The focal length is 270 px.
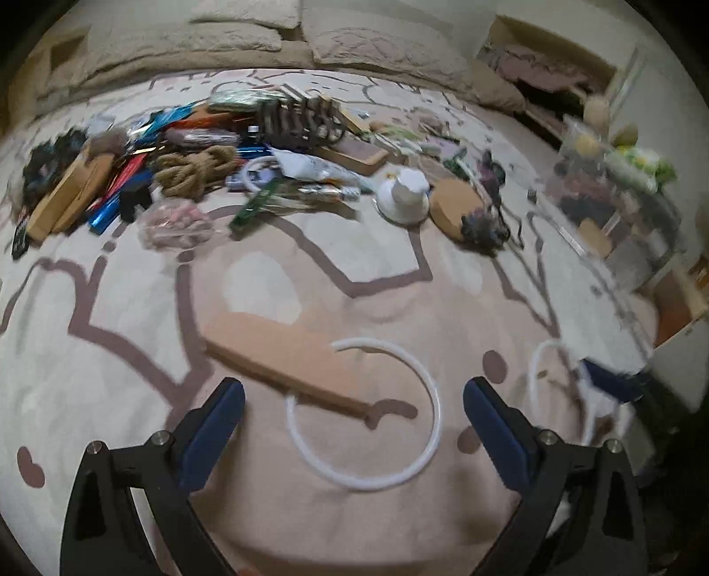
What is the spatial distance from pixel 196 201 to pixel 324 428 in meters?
0.198

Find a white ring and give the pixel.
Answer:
(437,412)

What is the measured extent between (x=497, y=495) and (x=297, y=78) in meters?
0.776

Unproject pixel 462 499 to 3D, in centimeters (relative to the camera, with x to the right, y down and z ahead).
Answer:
(6.1, 10.7, 11.1)

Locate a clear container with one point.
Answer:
(621, 199)

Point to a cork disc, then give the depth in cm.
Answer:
[453, 205], 22.9 cm

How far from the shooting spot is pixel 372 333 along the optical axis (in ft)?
0.527

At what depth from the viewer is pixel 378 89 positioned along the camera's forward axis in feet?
1.800

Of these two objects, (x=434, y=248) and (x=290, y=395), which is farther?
(x=434, y=248)

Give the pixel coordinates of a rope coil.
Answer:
(194, 170)

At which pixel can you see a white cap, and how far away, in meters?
(406,195), 0.213 meters

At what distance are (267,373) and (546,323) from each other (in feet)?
0.764

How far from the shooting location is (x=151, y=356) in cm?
11.7

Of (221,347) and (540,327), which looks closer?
(221,347)

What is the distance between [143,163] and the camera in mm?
193

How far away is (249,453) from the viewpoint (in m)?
0.105

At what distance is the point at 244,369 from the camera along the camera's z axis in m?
0.128

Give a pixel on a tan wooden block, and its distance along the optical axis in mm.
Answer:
(283, 354), 129 mm

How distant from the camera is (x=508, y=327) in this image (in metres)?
0.189

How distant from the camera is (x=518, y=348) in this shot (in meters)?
0.178

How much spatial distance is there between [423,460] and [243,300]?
13.6cm

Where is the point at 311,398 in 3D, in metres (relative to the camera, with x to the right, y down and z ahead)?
(-0.020, 0.047, 0.129)

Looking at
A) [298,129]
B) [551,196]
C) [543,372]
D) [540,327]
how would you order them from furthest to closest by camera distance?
[551,196] > [298,129] > [540,327] > [543,372]
